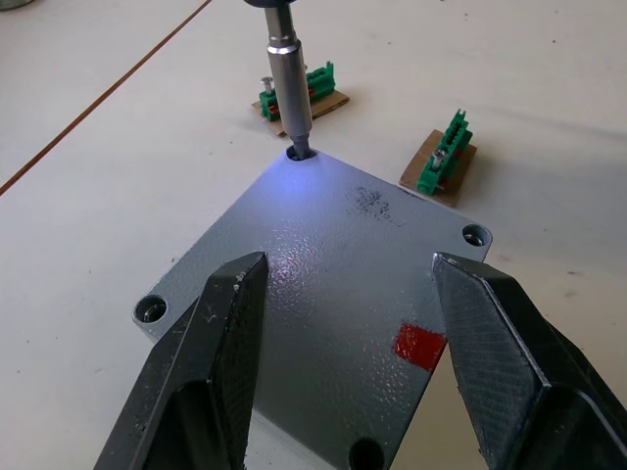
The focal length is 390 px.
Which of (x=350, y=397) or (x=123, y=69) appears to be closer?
(x=350, y=397)

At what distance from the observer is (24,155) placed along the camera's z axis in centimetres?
20.4

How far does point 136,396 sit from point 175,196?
5.65 inches

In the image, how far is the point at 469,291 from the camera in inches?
3.19

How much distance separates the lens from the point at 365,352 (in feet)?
0.304

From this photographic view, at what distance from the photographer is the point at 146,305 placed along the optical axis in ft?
0.337

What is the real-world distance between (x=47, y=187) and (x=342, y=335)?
17.9 centimetres

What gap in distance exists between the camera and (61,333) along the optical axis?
0.152m

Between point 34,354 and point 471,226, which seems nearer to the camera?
point 471,226

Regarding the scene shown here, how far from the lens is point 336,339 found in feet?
0.312

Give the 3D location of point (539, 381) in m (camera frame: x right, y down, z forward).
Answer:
(0.034, 0.022, 0.058)

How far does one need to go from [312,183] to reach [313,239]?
21 millimetres

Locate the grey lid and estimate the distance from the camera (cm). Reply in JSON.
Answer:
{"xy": [343, 255], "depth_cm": 10.8}

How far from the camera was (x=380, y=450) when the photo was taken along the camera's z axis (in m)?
0.081

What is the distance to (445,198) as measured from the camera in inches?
7.33

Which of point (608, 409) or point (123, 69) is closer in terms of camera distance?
point (608, 409)

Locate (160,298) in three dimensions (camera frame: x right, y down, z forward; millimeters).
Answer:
(-41, 17, 103)

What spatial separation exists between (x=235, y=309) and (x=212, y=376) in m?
0.014
